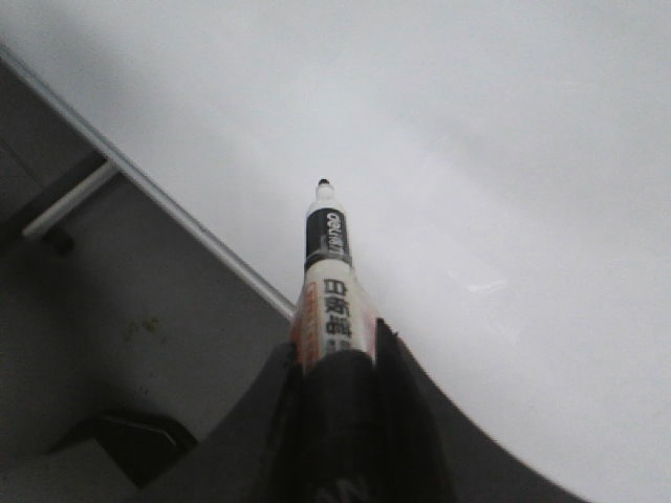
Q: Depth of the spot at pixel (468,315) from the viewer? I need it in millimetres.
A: 350 mm.
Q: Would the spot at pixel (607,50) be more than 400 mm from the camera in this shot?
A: No.
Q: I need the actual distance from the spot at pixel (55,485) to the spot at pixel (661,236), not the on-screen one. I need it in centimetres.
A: 75.1 cm.
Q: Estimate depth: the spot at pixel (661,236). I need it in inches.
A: 10.5 in.
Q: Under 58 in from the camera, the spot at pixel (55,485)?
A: Yes.
